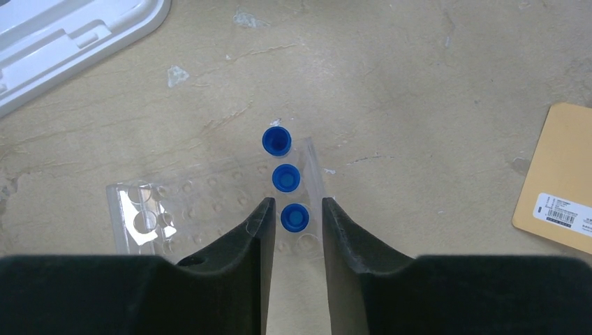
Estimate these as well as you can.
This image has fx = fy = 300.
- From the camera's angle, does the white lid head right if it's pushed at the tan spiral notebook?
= yes
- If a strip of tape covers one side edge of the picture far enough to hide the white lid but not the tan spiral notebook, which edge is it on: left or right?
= left
